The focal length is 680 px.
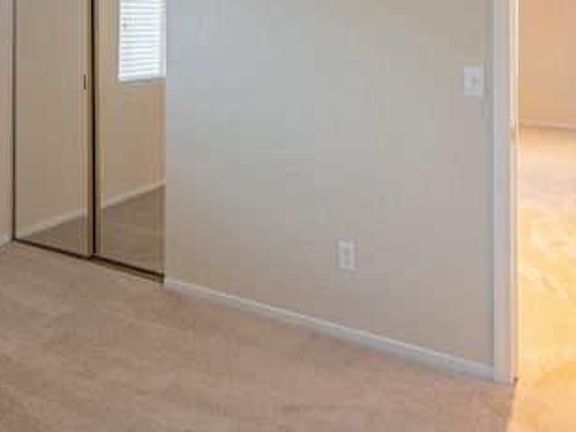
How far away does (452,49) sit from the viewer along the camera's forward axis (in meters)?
2.59

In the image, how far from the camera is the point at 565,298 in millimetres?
3503

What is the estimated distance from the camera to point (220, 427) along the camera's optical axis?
93.5 inches

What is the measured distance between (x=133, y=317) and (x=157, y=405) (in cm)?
82

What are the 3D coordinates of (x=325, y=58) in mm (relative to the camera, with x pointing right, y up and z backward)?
(162, 688, -2909)

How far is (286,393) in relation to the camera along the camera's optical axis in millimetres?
2598

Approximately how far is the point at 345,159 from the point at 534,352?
112 centimetres

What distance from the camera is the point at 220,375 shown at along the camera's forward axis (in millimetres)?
2725

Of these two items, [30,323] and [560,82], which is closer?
[30,323]

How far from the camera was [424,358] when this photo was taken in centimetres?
287

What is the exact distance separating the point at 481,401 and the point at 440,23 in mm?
1419

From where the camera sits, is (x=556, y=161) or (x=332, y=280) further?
(x=556, y=161)

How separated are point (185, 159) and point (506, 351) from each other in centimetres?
176

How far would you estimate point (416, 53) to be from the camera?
268 cm

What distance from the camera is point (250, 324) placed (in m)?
3.20

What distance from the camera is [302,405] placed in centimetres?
252

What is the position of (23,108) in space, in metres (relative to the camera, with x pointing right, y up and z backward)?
(-1.64, 0.66, -4.11)

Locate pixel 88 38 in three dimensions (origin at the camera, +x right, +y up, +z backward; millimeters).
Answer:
(-1148, 1023, -3789)

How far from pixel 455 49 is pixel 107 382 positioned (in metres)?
1.85

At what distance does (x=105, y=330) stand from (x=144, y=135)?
44.1 inches

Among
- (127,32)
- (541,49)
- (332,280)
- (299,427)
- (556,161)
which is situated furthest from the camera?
(541,49)

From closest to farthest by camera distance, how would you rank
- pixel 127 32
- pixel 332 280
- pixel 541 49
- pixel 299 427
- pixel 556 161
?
pixel 299 427, pixel 332 280, pixel 127 32, pixel 556 161, pixel 541 49

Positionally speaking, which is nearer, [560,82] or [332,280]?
[332,280]
